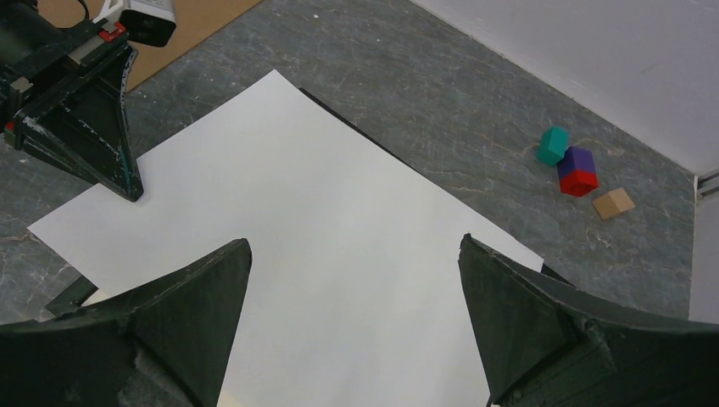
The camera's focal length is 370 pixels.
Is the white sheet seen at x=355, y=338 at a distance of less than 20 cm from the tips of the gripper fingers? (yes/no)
No.
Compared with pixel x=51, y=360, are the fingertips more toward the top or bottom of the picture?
Top.
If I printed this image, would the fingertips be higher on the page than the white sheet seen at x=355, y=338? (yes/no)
Yes.
